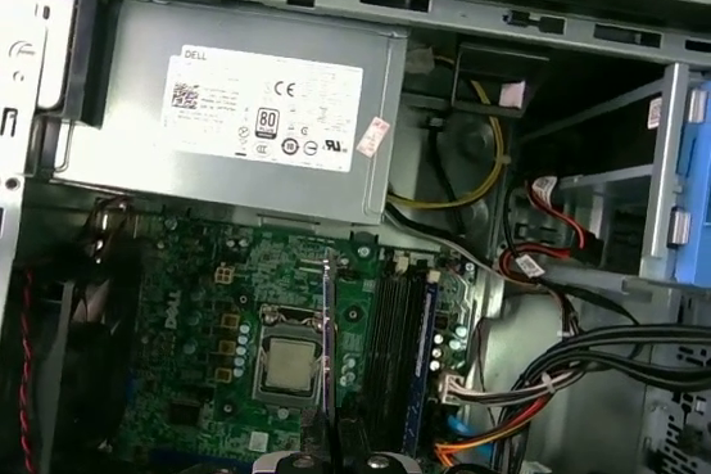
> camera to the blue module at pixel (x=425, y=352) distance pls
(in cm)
32.7
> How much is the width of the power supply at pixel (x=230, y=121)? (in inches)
3.1
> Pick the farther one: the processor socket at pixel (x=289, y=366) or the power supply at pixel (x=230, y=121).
processor socket
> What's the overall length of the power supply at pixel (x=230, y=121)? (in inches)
4.5
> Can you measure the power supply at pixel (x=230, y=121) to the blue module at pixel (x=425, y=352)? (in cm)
20.5
